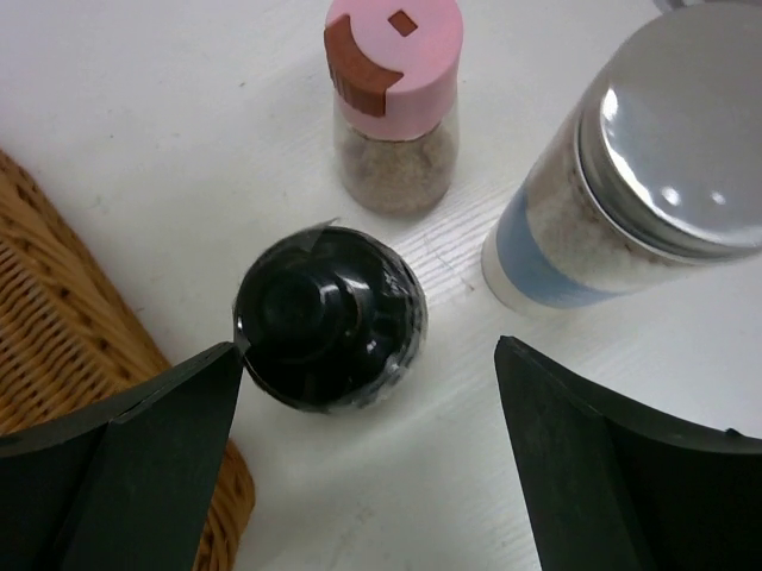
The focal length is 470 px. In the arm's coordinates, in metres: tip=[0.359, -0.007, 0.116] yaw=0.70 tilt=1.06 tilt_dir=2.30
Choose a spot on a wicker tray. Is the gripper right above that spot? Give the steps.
Wicker tray: pixel (62, 369)
Spot straight below the gripper: (367, 350)
Gap right in the image ≈ -0.170 m
Gap up in the image ≈ -0.002 m
Image right, in the arm's axes = (cos(yaw), sin(yaw)) = (cos(0.70), sin(0.70)) = (0.765, 0.644)
Image up, in the arm's axes = (-sin(yaw), cos(yaw)) = (-0.644, 0.765)
Move = gap right * image right + gap up * image up = -0.170 * (0.765, 0.644) + (-0.002) * (-0.644, 0.765) = (-0.129, -0.111) m
Goal = tip + move = (0.359, -0.007) + (-0.129, -0.111) = (0.230, -0.118) m
Distance to move = sqrt((-0.129)^2 + (-0.111)^2) = 0.170 m
Lined up (within 0.02 m)? 0.170 >= 0.02, so no
